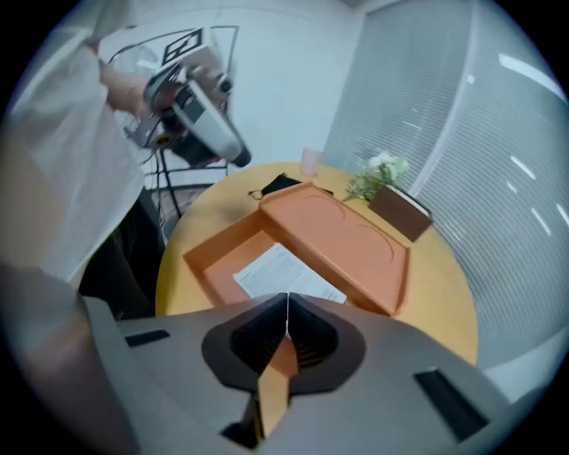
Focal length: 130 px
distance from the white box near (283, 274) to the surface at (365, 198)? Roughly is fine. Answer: ~45 centimetres.
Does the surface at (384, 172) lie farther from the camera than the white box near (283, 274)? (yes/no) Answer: Yes.
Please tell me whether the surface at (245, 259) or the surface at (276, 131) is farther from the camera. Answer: The surface at (276, 131).
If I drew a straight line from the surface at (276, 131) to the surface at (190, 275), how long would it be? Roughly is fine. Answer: ~154 centimetres.
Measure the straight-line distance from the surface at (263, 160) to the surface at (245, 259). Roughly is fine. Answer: ~150 centimetres.
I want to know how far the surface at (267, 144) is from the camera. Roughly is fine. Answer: ~134 centimetres.
